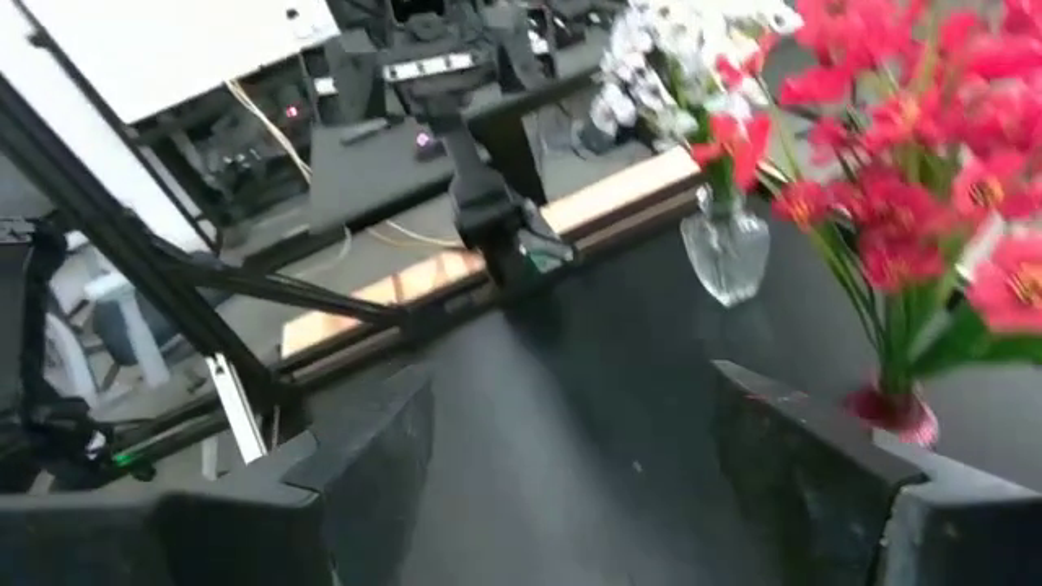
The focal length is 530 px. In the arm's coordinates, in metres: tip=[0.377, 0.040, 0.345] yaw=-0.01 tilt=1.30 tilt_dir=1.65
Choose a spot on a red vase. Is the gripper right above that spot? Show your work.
Red vase: pixel (899, 414)
Where the gripper would land: below the image
Gap right in the image ≈ 0.157 m
Gap up in the image ≈ 0.145 m
Image right, in the arm's axes = (cos(yaw), sin(yaw)) = (cos(-0.01), sin(-0.01)) = (1.000, -0.010)
Image up, in the arm's axes = (-sin(yaw), cos(yaw)) = (0.010, 1.000)
Move = gap right × image right + gap up × image up = 0.157 × (1.000, -0.010) + 0.145 × (0.010, 1.000) = (0.158, 0.143) m
Target = tip + move = (0.377, 0.040) + (0.158, 0.143) = (0.535, 0.183) m
Length of the move = √(0.158² + 0.143²) = 0.213 m
Lined up (within 0.02 m)? 0.213 ≥ 0.02, so no
